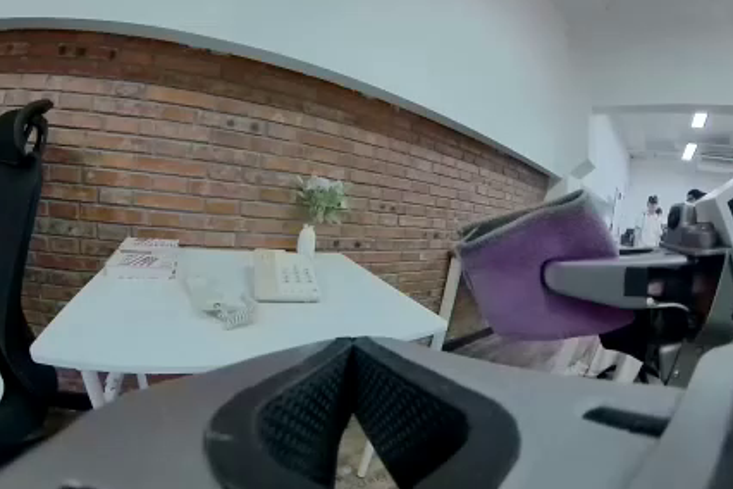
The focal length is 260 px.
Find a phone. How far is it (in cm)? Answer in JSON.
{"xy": [281, 276], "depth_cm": 62.7}
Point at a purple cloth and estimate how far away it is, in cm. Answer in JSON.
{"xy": [503, 252], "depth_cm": 19.3}
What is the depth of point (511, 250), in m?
0.188
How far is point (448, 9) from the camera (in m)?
1.041
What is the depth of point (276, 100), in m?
0.896
